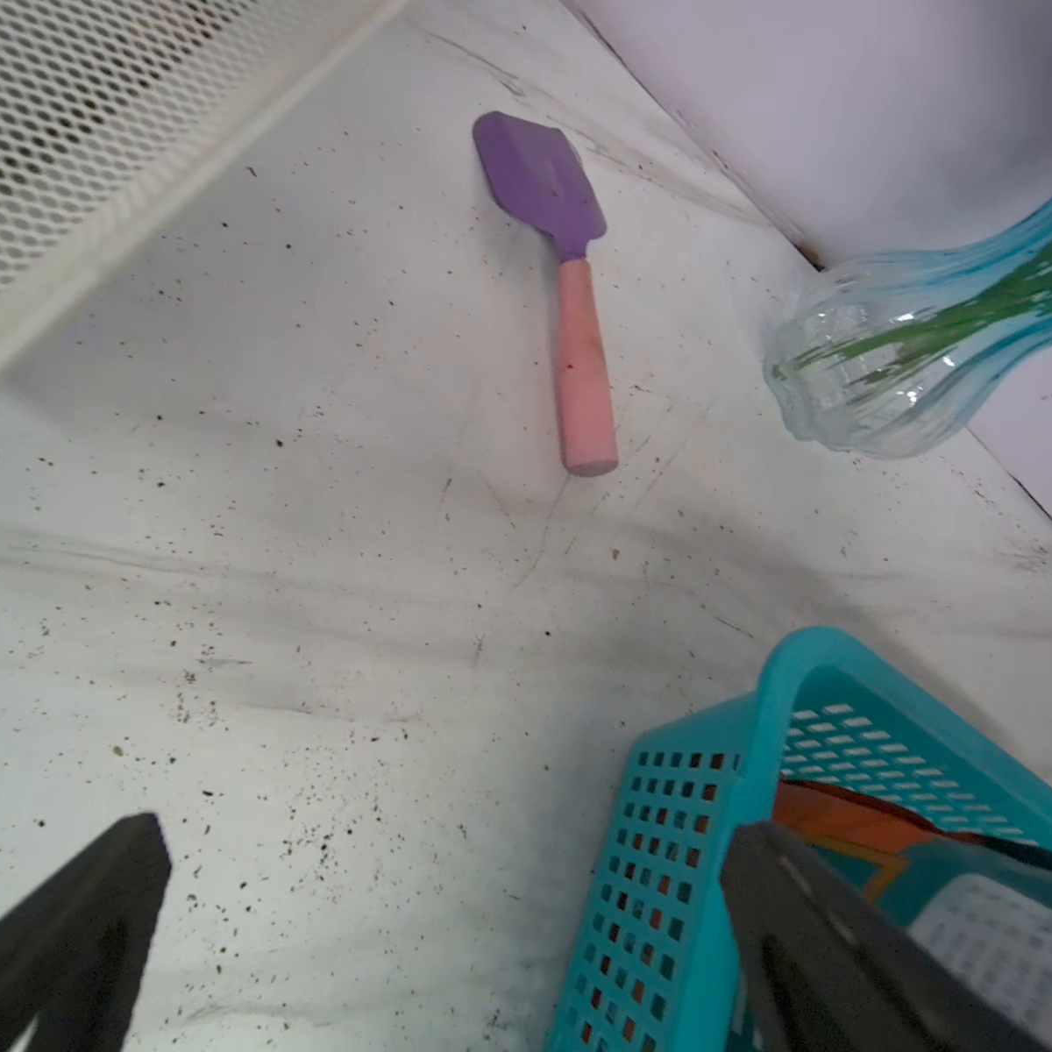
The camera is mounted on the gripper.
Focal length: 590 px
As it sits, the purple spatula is 2.7 cm tall.
